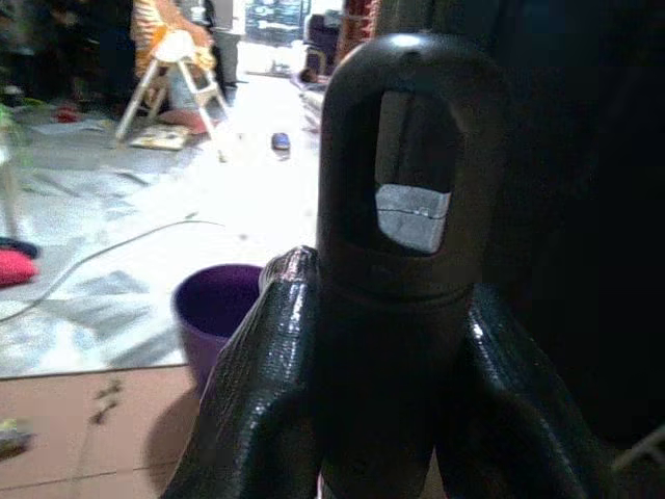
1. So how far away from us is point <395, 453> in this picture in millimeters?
around 71mm
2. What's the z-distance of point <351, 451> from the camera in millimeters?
around 73mm
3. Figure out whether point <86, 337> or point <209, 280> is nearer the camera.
point <209, 280>
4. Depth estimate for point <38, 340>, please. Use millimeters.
around 1123mm
